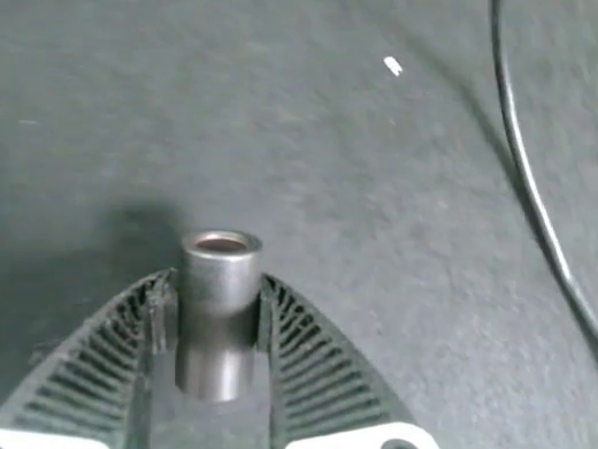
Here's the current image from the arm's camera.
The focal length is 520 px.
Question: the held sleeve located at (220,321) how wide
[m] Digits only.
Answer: 0.018

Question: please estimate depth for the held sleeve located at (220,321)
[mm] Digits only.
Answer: 116

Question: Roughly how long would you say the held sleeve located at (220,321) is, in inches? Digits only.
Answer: 1.6

